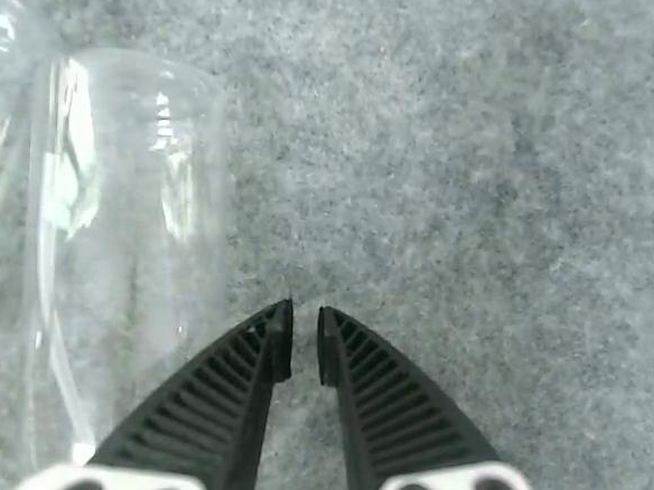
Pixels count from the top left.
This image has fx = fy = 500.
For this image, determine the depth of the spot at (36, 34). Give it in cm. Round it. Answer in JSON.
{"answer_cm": 14}
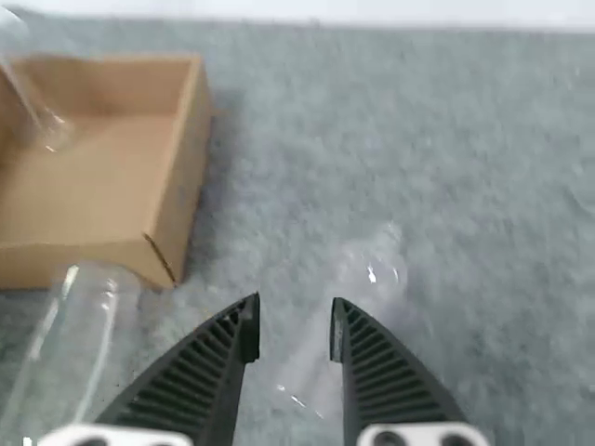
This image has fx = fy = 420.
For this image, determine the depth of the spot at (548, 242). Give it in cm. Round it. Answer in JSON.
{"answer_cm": 26}
